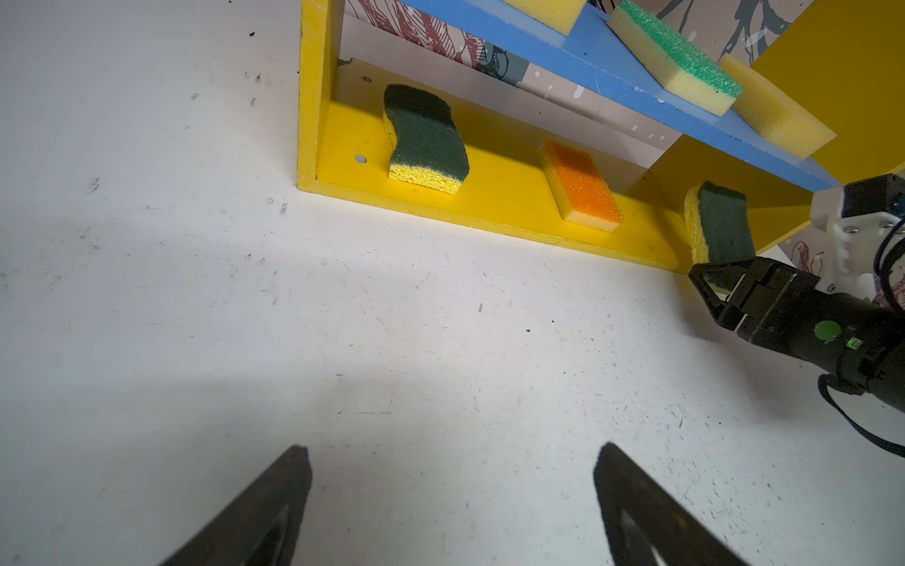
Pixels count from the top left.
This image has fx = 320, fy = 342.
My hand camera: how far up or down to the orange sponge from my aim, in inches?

up by 0.6 inches

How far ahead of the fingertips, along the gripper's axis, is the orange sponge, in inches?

11.7 inches

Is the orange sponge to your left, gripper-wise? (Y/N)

N

